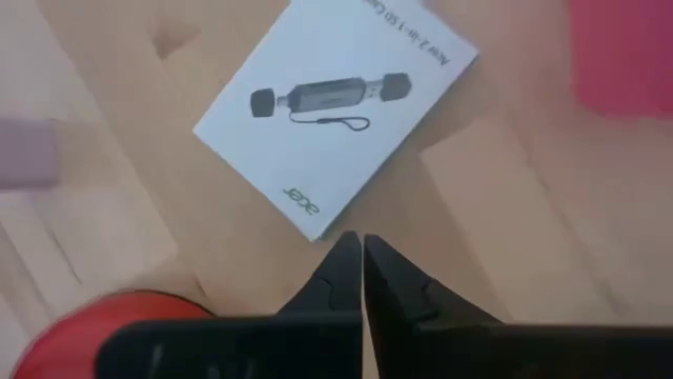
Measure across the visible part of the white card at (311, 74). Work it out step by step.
Physical size ≈ 8.7 cm
Endpoints: (266, 35), (396, 147)
Size in the image = sqrt((396 - 266)^2 + (147 - 35)^2) = 172 px
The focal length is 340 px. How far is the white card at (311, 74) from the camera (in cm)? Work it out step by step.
Distance from the camera = focal length * physical size / size in the image = 340 * 8.7 / 172 = 17.2 cm
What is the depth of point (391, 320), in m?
0.076
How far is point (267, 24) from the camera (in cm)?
18.2
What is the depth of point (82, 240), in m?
0.206
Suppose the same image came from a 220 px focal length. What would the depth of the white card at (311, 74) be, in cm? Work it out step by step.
Distance from the camera = focal length * physical size / size in the image = 220 * 8.7 / 172 = 11.1 cm
